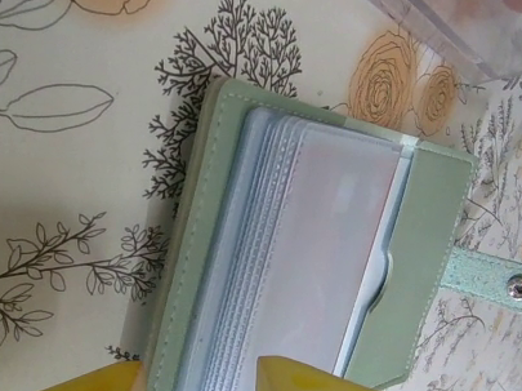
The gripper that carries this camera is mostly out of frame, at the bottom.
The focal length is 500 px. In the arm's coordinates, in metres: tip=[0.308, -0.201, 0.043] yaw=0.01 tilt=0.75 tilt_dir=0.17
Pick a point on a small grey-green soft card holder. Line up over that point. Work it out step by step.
Small grey-green soft card holder: at (424, 262)
Where the gripper would land: (118, 323)
Offset right in the image ≈ 0.142 m
Offset up in the image ≈ -0.031 m (measured parallel to the ground, though from here the point appears above the landing spot)
Image right, in the arm's axes = (cos(yaw), sin(yaw)) = (cos(0.01), sin(0.01)) = (1.000, 0.010)
Image up, in the arm's axes = (-sin(yaw), cos(yaw)) = (-0.010, 1.000)
Move = offset right · image right + offset up · image up = 0.142 · (1.000, 0.010) + (-0.031) · (-0.010, 1.000) = (0.142, -0.030) m
New position = tip + move = (0.308, -0.201) + (0.142, -0.030) = (0.450, -0.231) m
Length of the move = √(0.142² + (-0.030)²) = 0.145 m
Lined up to begin with (within 0.02 m)? 0.145 ≥ 0.02, so no
